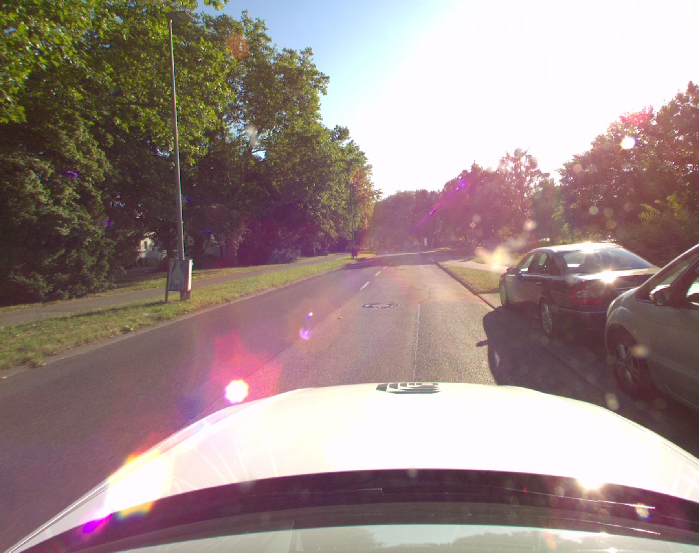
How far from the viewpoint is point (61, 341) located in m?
7.42

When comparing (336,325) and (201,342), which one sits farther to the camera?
(336,325)

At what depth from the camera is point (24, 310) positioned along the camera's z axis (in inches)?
521

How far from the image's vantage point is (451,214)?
191 ft

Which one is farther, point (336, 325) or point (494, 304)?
point (494, 304)

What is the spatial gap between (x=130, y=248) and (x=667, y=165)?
31484 millimetres

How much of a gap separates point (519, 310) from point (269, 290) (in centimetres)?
1022

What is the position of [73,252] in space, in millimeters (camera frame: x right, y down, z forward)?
(-9928, -977, 15537)

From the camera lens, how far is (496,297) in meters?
10.1

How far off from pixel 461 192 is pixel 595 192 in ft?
87.1

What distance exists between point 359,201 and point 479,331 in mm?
48376

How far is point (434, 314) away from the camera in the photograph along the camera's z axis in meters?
8.50

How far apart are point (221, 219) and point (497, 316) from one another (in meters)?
22.2

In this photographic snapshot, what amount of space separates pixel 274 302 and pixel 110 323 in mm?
4057

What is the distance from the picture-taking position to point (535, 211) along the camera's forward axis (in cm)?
5337

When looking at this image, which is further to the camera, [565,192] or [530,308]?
[565,192]

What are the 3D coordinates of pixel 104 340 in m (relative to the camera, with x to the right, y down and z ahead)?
(-4.45, 1.11, 7.97)

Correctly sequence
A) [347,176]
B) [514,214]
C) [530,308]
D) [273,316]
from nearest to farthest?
1. [530,308]
2. [273,316]
3. [347,176]
4. [514,214]

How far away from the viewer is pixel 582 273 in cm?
513

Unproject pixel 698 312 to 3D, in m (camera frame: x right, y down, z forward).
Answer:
(2.56, 0.27, 2.49)

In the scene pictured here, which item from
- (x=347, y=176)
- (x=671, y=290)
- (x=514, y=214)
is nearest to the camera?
(x=671, y=290)

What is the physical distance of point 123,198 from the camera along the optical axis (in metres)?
20.3

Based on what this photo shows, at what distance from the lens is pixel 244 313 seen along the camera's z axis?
10137mm
